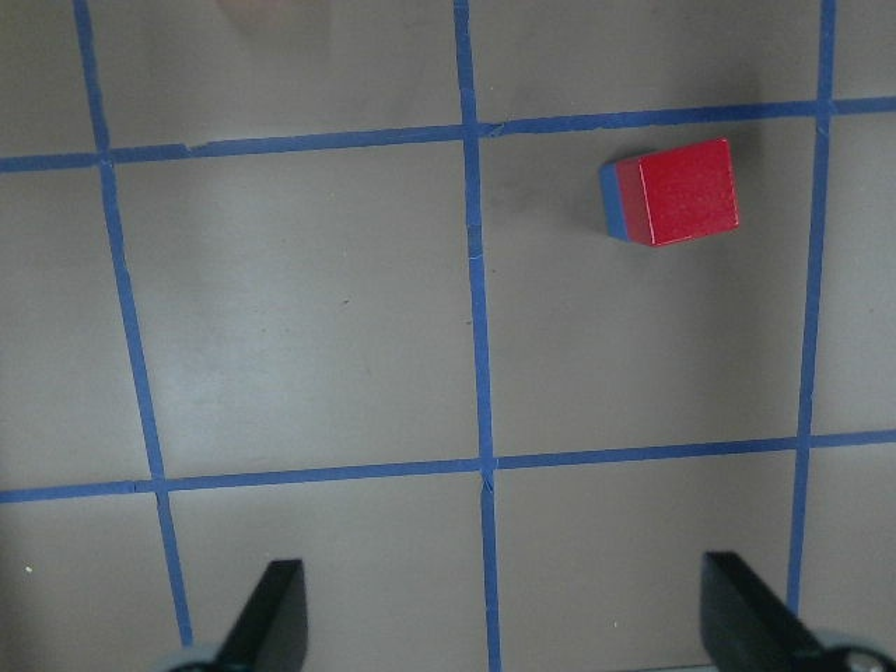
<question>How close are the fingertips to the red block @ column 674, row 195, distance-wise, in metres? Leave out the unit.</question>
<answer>0.261</answer>
